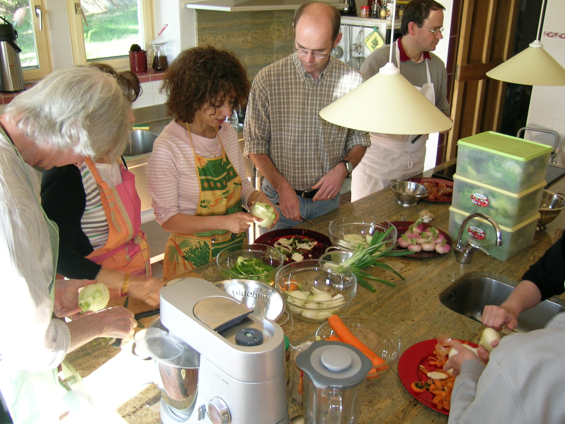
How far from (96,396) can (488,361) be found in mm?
998

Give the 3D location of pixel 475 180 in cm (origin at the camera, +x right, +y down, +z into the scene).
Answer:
(79, -13, 205)

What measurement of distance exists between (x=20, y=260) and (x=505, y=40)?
16.8 ft

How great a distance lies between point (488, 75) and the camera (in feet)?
7.02

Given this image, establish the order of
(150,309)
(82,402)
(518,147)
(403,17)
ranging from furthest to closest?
1. (403,17)
2. (518,147)
3. (150,309)
4. (82,402)

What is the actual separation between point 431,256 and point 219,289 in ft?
3.76

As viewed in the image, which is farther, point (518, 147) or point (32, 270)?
point (518, 147)

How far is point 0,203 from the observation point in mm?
1135

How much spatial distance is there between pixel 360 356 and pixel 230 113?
1.30 meters

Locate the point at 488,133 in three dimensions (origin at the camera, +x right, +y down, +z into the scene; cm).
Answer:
(90, -34, 217)

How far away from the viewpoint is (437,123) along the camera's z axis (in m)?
1.34

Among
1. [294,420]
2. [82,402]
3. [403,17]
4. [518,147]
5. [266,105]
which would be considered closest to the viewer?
[294,420]

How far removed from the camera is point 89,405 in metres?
1.36

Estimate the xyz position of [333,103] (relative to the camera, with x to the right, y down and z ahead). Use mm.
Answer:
(152, -325, 1493)

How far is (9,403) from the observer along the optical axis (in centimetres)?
147

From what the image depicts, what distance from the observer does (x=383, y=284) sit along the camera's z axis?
6.11 ft

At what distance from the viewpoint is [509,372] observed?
981mm

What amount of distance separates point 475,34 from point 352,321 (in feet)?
13.2

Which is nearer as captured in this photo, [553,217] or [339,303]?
[339,303]

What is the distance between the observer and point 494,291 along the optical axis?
1964 mm

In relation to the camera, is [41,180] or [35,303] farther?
[41,180]

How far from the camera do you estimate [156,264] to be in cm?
369

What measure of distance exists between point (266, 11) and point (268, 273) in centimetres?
325
